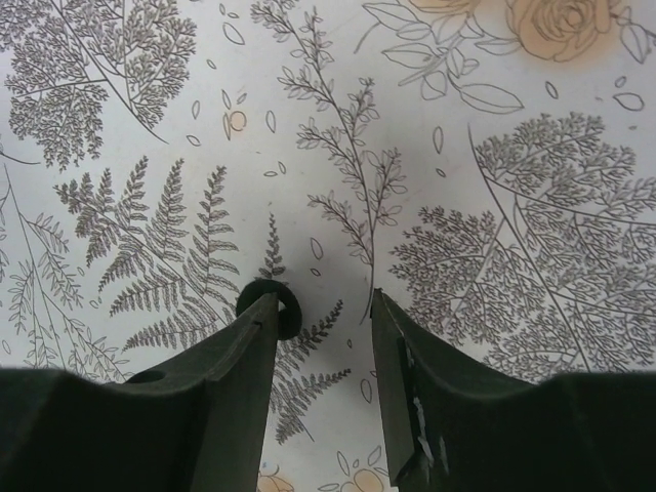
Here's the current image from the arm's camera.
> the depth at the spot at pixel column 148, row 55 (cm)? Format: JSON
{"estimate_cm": 16.4}
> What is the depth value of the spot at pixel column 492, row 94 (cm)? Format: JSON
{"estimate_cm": 13.1}
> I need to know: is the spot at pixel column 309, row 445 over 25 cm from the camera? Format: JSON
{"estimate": false}
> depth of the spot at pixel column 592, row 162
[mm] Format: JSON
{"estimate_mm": 126}
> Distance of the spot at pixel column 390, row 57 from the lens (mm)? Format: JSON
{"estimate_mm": 138}
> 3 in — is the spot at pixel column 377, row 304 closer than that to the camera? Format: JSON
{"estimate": false}
